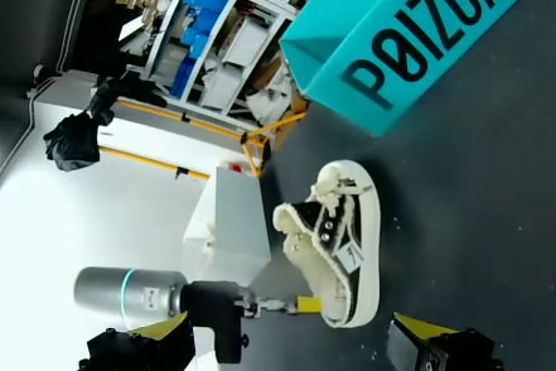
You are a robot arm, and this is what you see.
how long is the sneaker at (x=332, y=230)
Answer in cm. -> 21.0 cm
